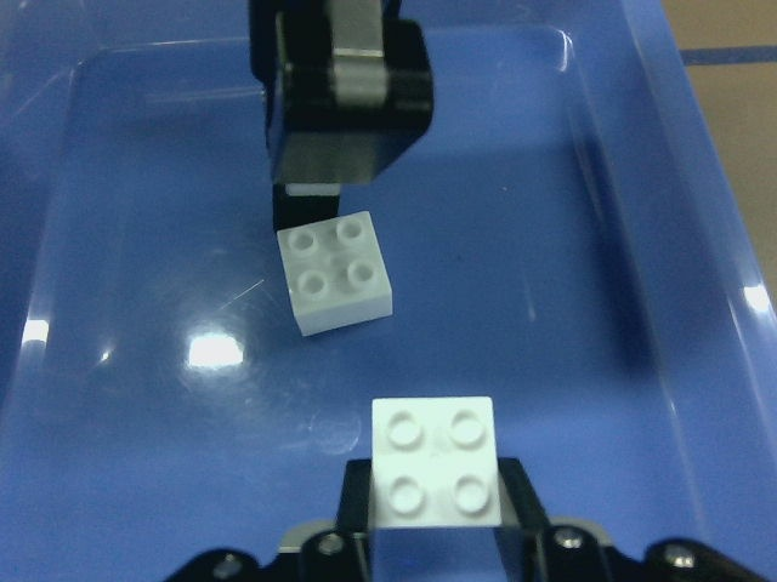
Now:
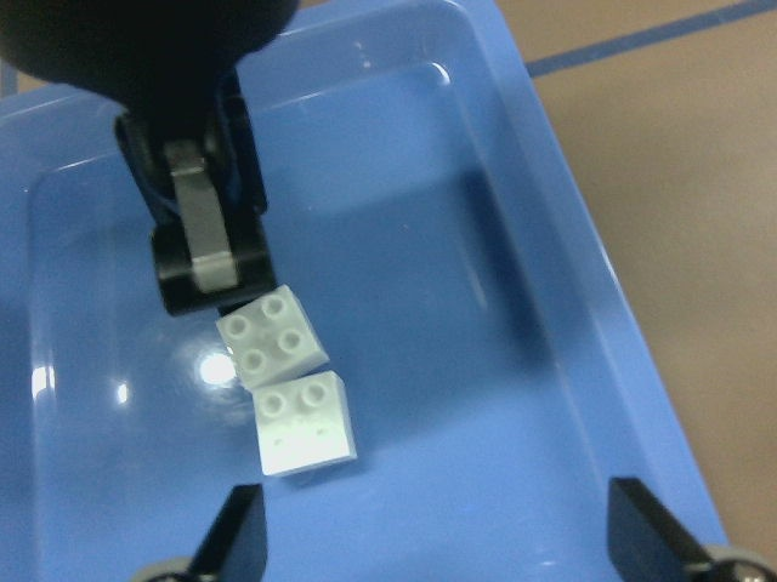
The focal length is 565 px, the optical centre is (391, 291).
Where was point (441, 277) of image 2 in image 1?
[536, 249]
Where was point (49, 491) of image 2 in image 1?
[23, 400]
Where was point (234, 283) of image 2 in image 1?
moved
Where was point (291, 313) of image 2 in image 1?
[369, 244]
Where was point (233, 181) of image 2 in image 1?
moved
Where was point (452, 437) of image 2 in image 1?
[527, 430]
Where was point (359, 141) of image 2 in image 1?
[463, 90]
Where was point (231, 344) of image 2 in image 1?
[289, 262]
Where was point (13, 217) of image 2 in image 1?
[56, 89]
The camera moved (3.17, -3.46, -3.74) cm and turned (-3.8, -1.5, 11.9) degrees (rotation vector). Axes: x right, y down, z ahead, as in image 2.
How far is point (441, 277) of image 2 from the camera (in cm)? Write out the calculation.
In image 1: (536, 249)
Lens distortion: small
Corrected for the turn = (536, 249) rotated by (3.8, 1.5, -11.9) degrees = (537, 180)
Shift in y = 180 - 277 = -97 px
Pixels from centre = 180 - 291 = -111 px
Depth = (focal length * move down - pixels from centre * move ahead) / shift = (565 * (-3.46) - (-111) * (-3.74)) / (-97) = (-1954.9 - 415.14) / (-97) = -2370.04 / (-97) = 24.4 cm
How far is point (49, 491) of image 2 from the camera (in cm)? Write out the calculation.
In image 1: (23, 400)
Lens distortion: small
Corrected for the turn = (23, 400) rotated by (3.8, 1.5, -11.9) degrees = (74, 430)
Shift in y = 430 - 491 = -61 px
Pixels from centre = 430 - 291 = 139 px
Depth = (focal length * move down - pixels from centre * move ahead) / shift = (565 * (-3.46) - 139 * (-3.74)) / (-61) = (-1954.9 - (-519.86)) / (-61) = -1435.04 / (-61) = 23.5 cm
